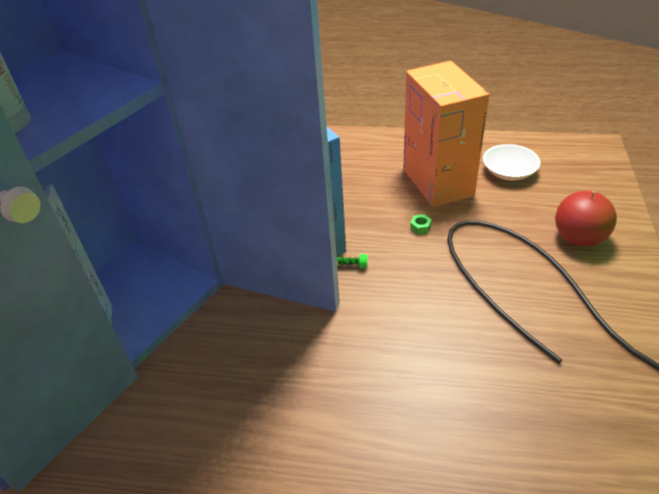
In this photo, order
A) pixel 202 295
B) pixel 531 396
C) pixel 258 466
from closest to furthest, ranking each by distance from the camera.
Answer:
pixel 258 466, pixel 531 396, pixel 202 295

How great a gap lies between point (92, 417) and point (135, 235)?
275 millimetres

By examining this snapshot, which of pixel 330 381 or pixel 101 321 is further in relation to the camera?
pixel 330 381

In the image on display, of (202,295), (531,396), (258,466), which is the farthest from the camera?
(202,295)

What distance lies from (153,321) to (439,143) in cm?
43.1

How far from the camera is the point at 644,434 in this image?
0.57 meters

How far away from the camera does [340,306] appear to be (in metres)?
0.72

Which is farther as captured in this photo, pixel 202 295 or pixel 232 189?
pixel 202 295

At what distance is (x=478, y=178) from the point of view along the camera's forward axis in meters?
0.89

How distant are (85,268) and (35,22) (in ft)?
0.86

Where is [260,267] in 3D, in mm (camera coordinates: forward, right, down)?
(700, -83, 25)

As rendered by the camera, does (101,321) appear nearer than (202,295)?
Yes

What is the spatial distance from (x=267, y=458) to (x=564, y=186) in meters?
0.58

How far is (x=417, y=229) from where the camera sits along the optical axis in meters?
0.80

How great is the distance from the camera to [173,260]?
2.550 ft

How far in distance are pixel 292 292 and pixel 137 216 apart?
235 millimetres

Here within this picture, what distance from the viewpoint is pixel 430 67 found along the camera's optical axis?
80.0cm

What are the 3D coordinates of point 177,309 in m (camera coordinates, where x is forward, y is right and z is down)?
(0.714, -0.188, 0.077)

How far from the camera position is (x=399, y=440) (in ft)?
1.92

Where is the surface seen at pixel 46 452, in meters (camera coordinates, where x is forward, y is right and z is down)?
(0.578, -0.283, 0.205)

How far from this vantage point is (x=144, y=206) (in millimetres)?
734

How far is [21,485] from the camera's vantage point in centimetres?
56.6

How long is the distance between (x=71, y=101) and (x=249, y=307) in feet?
1.04
